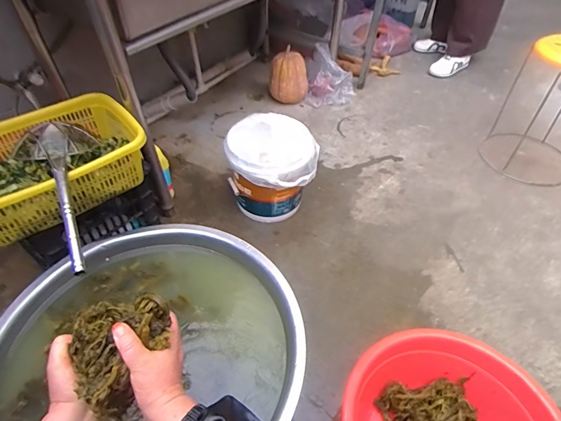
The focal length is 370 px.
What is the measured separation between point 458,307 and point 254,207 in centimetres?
66.1

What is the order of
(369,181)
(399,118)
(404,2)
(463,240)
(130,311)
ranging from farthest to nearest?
1. (404,2)
2. (399,118)
3. (369,181)
4. (463,240)
5. (130,311)

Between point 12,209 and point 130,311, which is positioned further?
point 12,209

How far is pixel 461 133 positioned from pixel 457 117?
0.411ft

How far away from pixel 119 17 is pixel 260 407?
0.901m

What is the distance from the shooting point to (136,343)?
0.420 m

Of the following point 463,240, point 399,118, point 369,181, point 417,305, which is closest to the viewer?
point 417,305

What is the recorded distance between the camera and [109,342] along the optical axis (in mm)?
418

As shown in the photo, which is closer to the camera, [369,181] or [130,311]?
[130,311]

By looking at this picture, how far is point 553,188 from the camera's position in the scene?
4.417 ft

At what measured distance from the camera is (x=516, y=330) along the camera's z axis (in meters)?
0.977

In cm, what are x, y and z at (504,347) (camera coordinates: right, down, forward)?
(56.7, 34.8, 94.8)

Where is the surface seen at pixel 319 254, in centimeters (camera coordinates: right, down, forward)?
(11.9, 13.7, 115.7)

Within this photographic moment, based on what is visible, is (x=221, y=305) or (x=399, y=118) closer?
(x=221, y=305)

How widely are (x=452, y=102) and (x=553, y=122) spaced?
397mm

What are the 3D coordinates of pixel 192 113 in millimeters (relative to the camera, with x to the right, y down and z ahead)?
(-391, -425, 1644)

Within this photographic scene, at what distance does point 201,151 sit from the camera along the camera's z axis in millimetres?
1464

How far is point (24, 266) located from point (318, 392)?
931 millimetres

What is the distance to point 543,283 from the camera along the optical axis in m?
1.077

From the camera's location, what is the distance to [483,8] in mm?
1764

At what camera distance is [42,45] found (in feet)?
3.398

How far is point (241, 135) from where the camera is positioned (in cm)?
118.4

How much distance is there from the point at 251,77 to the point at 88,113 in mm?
1100
